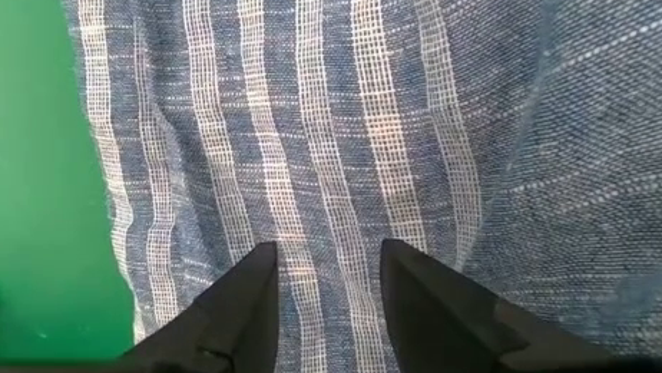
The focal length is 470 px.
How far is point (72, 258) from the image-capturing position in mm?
163

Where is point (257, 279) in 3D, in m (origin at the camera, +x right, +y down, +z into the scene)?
(-0.013, 0.017, 0.082)

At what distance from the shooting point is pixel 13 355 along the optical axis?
170 mm

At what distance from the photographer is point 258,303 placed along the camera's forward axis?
0.077 meters

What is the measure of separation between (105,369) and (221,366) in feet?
0.077

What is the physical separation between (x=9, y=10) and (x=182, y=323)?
142mm

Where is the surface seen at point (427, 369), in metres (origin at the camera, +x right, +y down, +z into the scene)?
(0.016, 0.031, 0.081)

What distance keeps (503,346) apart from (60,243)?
15.7 centimetres

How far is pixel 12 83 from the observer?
150 mm

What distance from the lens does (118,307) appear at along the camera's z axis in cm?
16.7

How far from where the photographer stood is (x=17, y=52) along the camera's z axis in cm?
14.8

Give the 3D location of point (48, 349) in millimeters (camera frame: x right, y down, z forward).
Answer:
(-111, 64, 170)

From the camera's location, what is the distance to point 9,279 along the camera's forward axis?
0.164 meters

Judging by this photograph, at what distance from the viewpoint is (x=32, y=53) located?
0.485 feet

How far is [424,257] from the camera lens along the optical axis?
0.098 m
